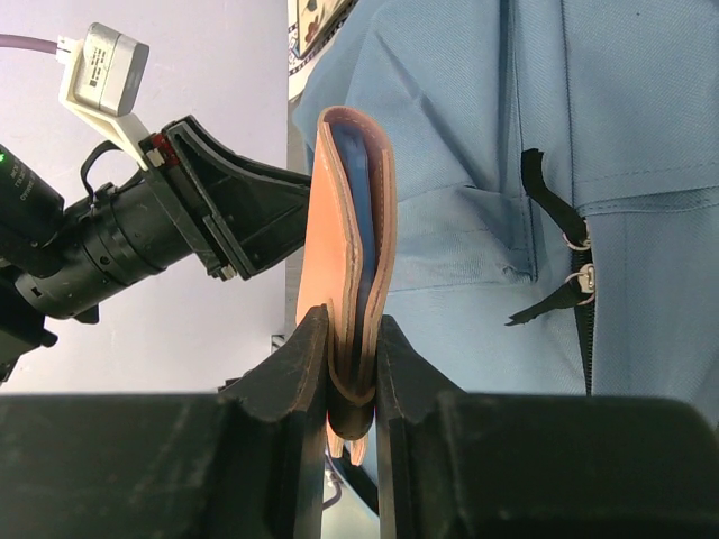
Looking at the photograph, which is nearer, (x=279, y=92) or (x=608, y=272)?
(x=608, y=272)

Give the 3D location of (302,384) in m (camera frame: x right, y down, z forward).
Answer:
(-0.011, 0.022, 0.084)

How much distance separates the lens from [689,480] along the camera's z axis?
0.099 ft

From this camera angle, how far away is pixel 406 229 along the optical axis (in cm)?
24.6

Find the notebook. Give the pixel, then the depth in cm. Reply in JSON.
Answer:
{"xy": [348, 258], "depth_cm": 11.3}

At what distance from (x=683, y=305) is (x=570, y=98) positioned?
0.318 ft

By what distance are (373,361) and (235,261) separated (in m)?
0.180

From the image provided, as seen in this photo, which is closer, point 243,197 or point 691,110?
point 691,110

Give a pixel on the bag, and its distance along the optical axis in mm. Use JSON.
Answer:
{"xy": [629, 112], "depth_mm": 175}

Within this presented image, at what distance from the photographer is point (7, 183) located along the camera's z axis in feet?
0.712

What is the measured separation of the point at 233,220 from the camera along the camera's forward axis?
267 millimetres

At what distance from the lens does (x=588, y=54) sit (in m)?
0.187

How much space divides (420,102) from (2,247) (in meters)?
0.238

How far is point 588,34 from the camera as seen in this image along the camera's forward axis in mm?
188

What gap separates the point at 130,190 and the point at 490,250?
0.689 ft

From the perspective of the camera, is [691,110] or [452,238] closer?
[691,110]

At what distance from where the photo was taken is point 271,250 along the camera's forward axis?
0.285 metres

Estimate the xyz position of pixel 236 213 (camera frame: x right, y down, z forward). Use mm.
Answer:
(-76, -33, 267)

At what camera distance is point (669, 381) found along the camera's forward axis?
16.9 centimetres
